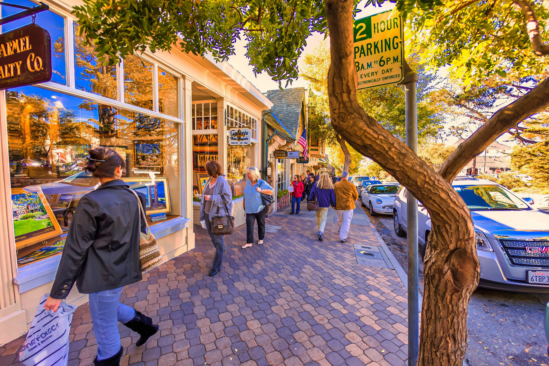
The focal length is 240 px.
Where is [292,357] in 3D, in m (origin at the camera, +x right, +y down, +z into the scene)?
(0.19, 1.82, 2.56)

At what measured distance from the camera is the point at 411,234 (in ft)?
6.81

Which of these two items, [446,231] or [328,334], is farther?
[328,334]

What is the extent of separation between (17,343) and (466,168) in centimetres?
4551

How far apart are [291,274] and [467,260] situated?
3.31 metres

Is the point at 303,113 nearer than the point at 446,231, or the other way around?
the point at 446,231

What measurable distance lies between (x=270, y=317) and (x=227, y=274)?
4.59 feet

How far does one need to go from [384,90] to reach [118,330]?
14.7 m

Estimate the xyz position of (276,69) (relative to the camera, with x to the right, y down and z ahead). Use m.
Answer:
(0.02, -1.30, 2.73)

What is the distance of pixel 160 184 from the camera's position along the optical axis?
541 cm

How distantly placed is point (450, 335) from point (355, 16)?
2696mm

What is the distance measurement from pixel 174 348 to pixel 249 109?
7711mm

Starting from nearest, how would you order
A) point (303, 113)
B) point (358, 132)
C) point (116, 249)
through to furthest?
1. point (358, 132)
2. point (116, 249)
3. point (303, 113)

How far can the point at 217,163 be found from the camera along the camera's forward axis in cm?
435

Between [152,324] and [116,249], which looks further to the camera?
[152,324]

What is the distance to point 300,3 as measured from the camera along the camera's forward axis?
2.48m

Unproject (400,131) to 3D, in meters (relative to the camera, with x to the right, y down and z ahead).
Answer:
(8.12, -3.32, 15.39)

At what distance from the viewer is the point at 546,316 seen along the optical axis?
2.19 metres

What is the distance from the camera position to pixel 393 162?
1.51 m

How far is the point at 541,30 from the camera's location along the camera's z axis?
8.06ft

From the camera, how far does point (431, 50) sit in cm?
330

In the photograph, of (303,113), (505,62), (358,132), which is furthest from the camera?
(303,113)

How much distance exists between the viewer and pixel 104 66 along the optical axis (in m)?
3.85
